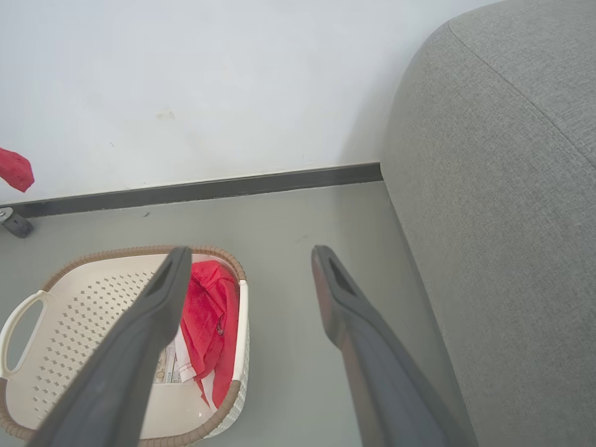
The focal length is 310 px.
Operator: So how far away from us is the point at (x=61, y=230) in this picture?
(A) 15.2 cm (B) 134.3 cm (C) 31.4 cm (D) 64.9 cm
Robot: (D) 64.9 cm
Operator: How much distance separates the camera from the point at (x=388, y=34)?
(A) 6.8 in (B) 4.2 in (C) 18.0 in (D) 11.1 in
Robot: (C) 18.0 in
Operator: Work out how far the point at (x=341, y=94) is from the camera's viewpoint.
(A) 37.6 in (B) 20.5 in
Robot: (B) 20.5 in
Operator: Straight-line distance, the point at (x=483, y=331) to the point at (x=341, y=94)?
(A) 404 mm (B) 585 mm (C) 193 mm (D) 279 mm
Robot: (A) 404 mm
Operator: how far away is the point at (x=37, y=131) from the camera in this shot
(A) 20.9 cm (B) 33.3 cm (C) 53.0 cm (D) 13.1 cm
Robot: (C) 53.0 cm
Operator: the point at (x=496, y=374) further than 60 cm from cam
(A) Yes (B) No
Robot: (B) No
